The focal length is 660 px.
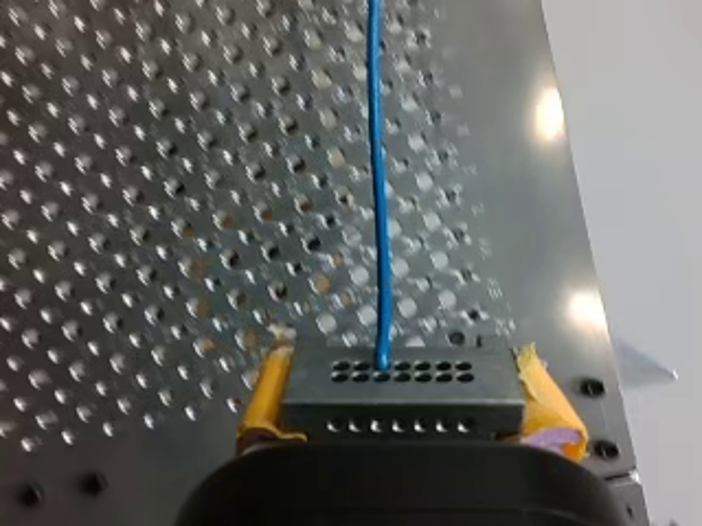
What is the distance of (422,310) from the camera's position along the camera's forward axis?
316mm

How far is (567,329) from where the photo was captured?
31.1 centimetres

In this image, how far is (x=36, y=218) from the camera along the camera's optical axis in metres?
0.331

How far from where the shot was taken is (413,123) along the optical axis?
0.323 meters

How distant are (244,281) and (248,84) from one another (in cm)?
9.7

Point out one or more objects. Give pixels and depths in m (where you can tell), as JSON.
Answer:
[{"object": "perforated counter", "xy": [86, 220], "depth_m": 0.330}, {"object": "black connector block", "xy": [415, 408]}, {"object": "thin blue cable", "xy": [380, 165]}]

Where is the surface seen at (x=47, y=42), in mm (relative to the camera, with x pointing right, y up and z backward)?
(-149, 108, -338)

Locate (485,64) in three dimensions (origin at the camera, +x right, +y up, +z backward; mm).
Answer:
(66, 97, -323)

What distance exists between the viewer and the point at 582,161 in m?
0.327

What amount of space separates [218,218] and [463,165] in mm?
122

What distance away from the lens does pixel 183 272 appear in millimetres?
325

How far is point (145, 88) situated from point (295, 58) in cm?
7.4

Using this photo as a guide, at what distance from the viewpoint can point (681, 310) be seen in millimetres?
325

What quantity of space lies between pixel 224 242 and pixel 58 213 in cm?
8.4

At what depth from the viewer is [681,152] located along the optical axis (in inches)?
12.88
